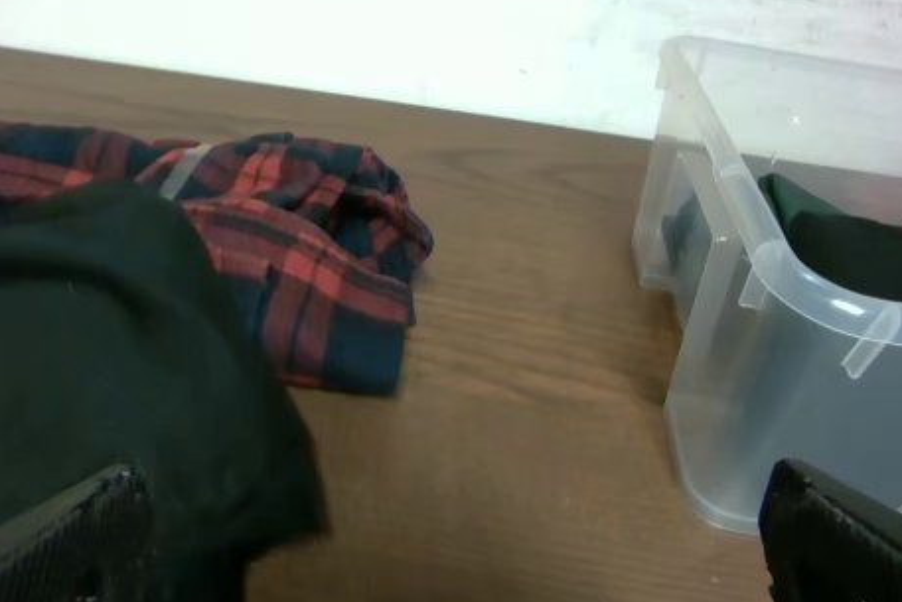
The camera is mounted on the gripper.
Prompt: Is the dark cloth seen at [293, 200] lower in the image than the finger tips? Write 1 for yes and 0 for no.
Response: 0.

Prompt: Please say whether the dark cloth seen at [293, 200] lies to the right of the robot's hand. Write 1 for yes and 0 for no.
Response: 0

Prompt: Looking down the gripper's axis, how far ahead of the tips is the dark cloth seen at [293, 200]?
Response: Estimated 25 centimetres.

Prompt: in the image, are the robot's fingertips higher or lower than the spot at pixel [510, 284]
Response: In the image, the robot's fingertips appear lower than the spot at pixel [510, 284].

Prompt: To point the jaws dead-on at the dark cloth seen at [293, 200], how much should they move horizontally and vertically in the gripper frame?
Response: It's 8 centimetres left and 4 centimetres down in the gripper's frame.

